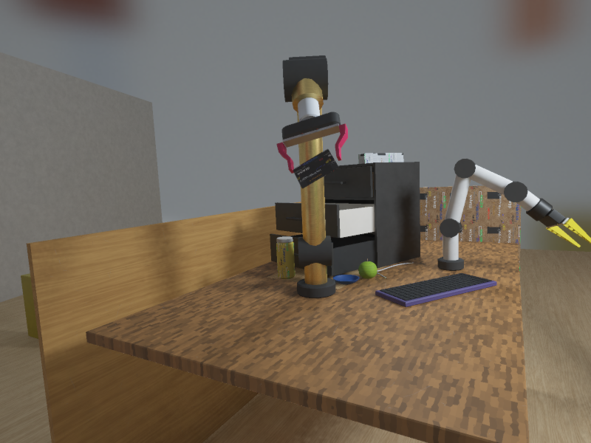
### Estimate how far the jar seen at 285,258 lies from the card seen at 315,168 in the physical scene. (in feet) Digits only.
2.0

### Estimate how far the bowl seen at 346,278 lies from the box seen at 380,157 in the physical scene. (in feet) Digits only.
1.7

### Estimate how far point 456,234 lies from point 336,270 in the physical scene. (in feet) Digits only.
1.5

